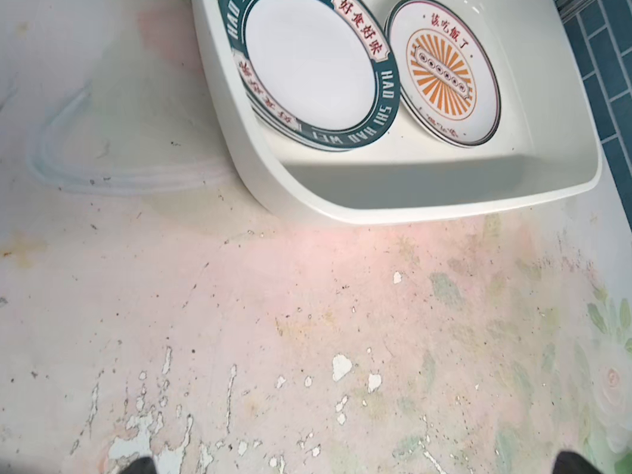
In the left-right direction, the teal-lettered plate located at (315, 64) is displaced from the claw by 38 mm left.
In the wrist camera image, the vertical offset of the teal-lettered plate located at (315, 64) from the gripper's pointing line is 51 mm up.
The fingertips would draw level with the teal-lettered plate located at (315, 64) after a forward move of 332 mm.
